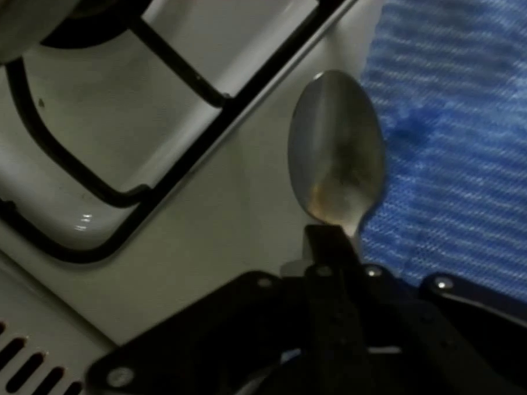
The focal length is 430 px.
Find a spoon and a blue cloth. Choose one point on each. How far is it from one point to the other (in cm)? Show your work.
Spoon: at (337, 142), depth: about 16.8 cm
Blue cloth: at (497, 182), depth: about 16.7 cm
Offset in the image plane: about 6.4 cm
Depth offset = 16.8 - 16.7 = 0.1 cm
Straight-line distance = sqrt(offset in the image plane^2 + depth offset^2) = sqrt(6.4^2 + 0.1^2) = 6.4 cm
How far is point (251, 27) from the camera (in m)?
0.20
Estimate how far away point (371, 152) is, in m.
0.17
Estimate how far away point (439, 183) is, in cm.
17.2
